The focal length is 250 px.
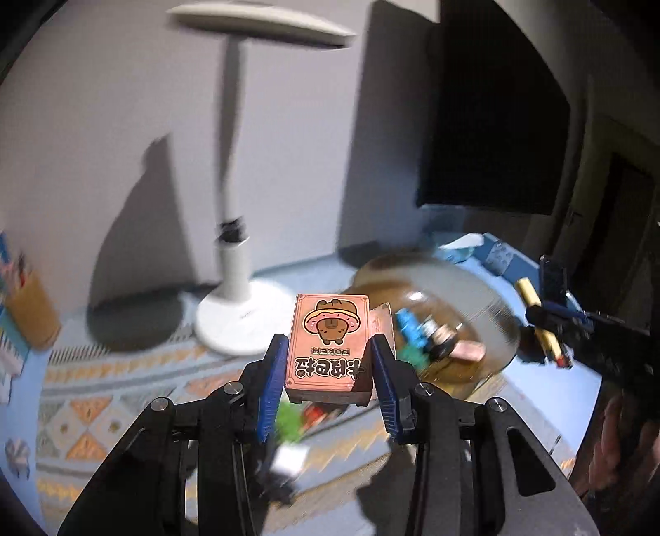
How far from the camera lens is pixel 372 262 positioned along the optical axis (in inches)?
15.87

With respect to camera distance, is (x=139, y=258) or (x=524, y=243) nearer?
(x=139, y=258)

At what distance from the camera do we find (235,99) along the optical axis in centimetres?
22.5

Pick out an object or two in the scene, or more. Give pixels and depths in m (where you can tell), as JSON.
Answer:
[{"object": "yellow box", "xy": [529, 292], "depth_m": 0.164}, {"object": "light blue table", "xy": [549, 396]}, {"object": "patterned mat", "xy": [103, 408]}, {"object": "pink card box", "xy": [328, 346], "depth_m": 0.116}, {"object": "white desk lamp", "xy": [233, 231], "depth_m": 0.318}]

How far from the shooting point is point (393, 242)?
57.4cm

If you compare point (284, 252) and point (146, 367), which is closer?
point (146, 367)

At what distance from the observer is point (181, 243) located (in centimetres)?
35.8

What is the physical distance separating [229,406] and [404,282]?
0.419 m

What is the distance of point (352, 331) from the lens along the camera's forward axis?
4.75 inches

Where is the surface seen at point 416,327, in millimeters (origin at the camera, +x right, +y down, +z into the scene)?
(137, 81, 367)

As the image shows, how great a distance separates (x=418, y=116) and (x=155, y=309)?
23.81 inches

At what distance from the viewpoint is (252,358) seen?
12.26 inches

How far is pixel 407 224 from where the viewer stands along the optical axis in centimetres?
56.5

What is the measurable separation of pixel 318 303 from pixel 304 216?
1.074 ft

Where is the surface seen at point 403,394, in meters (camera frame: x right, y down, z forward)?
(0.025, 0.039, 0.073)

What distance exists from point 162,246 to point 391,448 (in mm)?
425

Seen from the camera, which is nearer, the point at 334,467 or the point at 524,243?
the point at 334,467

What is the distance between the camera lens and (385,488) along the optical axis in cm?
18.2
